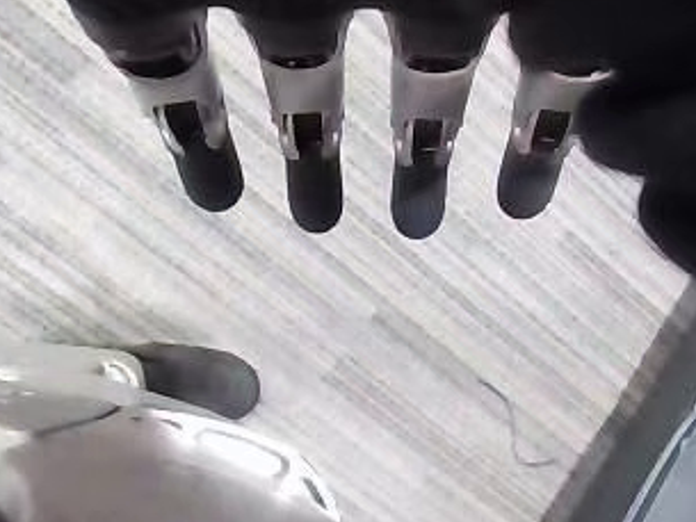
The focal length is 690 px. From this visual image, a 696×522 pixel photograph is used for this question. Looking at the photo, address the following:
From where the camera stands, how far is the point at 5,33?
58.3cm

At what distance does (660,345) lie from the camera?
0.669 metres

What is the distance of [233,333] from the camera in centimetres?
57.8

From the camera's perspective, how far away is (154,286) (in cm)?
57.2

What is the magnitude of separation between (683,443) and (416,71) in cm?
49.8

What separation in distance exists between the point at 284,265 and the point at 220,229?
5.9 centimetres

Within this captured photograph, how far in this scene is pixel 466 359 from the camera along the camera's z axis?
24.41 inches

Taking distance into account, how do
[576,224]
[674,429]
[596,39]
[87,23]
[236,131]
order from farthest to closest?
[576,224] > [236,131] > [674,429] > [87,23] > [596,39]

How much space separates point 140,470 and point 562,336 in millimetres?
577

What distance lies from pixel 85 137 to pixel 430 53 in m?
0.504

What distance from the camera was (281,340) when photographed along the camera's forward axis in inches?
23.08

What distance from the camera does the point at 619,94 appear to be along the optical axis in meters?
0.067

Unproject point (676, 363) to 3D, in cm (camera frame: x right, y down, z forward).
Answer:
(31.6, 9.7, 64.1)

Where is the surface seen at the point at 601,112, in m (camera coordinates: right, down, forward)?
(0.025, -0.014, 0.071)

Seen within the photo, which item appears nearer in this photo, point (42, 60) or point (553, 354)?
point (42, 60)

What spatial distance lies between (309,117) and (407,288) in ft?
1.549

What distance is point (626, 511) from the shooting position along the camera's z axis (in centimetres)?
51.5

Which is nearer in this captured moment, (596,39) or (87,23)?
(596,39)

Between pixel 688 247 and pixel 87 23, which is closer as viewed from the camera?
pixel 688 247

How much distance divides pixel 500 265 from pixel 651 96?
23.36 inches

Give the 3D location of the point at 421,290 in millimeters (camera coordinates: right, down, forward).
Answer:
(67, 27, 622)

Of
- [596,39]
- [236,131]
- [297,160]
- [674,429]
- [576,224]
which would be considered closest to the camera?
[596,39]

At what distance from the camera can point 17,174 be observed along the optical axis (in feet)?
1.852
